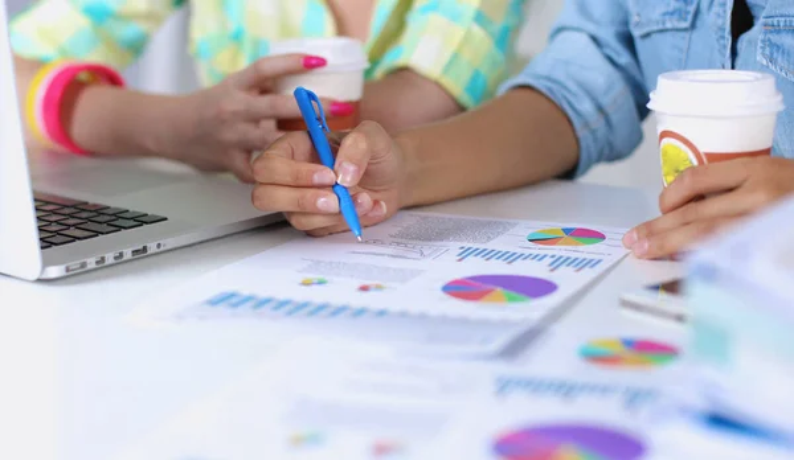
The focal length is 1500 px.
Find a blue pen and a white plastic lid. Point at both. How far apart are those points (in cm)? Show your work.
Blue pen: at (326, 152), depth ≈ 116.7 cm
White plastic lid: at (716, 94), depth ≈ 101.9 cm
Difference in the image plane ≈ 27.5 cm
Depth difference = 116.7 − 101.9 = 14.8 cm
Distance = √(difference in the image plane² + depth difference²) = √(27.5² + 14.8²) = 31.2 cm
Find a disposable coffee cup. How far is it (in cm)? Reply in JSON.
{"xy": [713, 116], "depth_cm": 102.7}
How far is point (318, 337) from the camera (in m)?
0.954
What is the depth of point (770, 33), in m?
1.289
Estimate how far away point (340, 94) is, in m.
1.303
